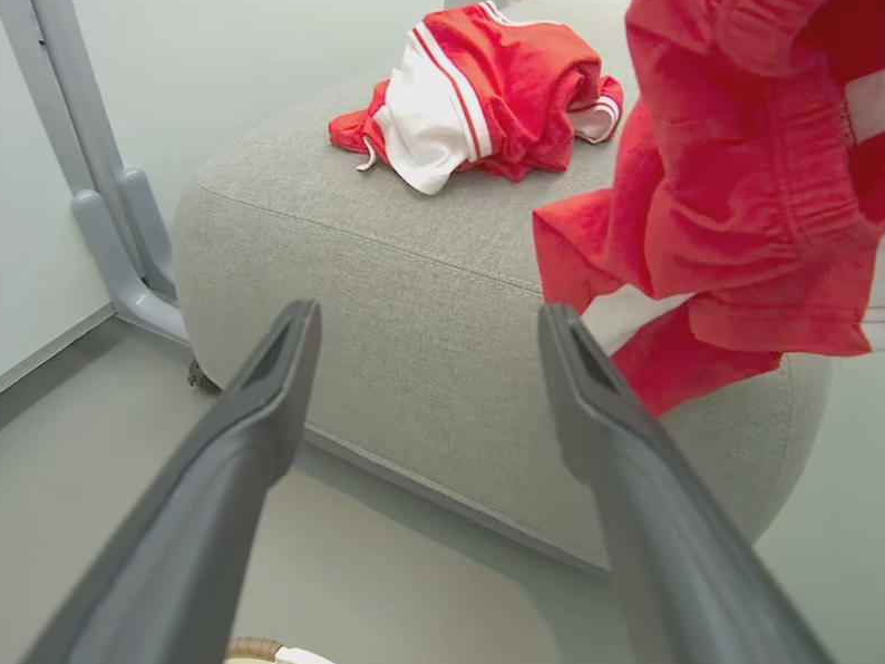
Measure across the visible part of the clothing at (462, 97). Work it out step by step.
True span: about 21.5 cm
Opposite edges: (338, 117), (601, 75)
Span in pixels = sqrt((601 - 338)^2 + (117 - 75)^2) = 266 px
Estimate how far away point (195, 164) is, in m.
0.802
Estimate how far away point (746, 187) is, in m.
0.159
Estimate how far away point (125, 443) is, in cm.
64.8
